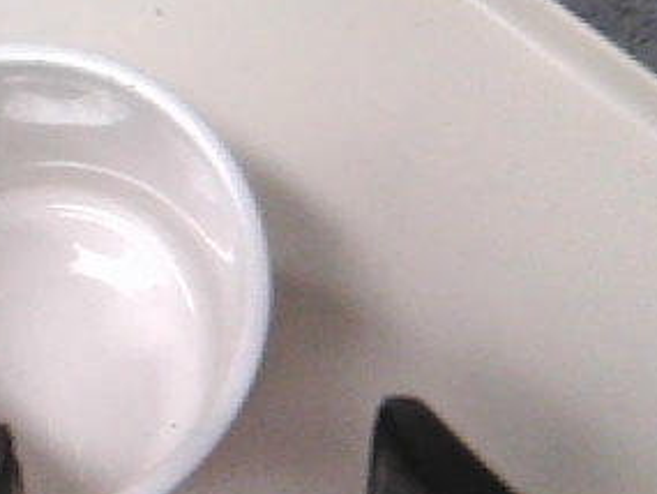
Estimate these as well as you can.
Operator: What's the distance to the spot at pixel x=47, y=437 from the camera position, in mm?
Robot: 280 mm or so.
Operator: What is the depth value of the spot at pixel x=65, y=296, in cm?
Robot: Estimated at 29.1 cm.
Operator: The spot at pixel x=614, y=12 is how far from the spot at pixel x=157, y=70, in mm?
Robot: Around 133 mm, point to point.
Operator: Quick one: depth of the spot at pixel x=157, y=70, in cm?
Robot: 31.2 cm or so.
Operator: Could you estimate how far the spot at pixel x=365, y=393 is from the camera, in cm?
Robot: Depth: 29.9 cm.
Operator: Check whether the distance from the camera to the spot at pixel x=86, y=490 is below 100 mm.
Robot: No
